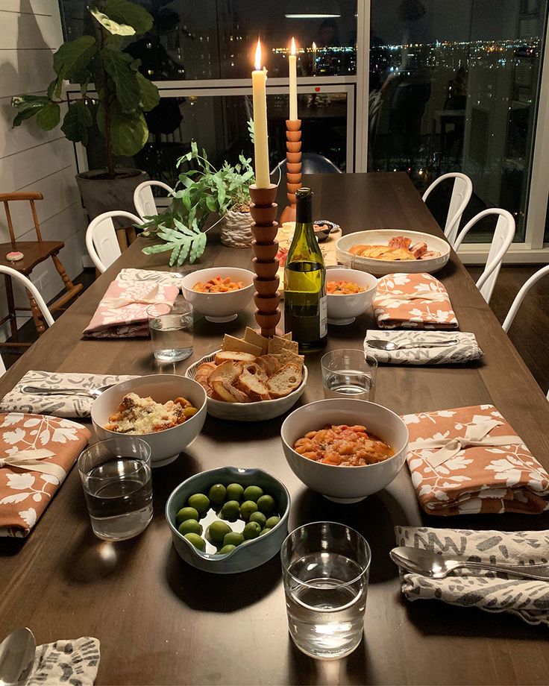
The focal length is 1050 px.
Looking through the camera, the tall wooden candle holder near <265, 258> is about 1.71 m away.
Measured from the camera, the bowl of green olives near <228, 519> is 1.33 m away.
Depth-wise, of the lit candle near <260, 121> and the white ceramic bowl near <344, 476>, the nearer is the white ceramic bowl.
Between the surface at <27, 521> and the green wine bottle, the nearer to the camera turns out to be the surface at <27, 521>.
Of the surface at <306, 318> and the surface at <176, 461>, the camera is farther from the surface at <306, 318>.
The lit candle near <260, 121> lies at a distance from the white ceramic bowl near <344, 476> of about 0.59 m.
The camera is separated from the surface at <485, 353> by 1.79 m.
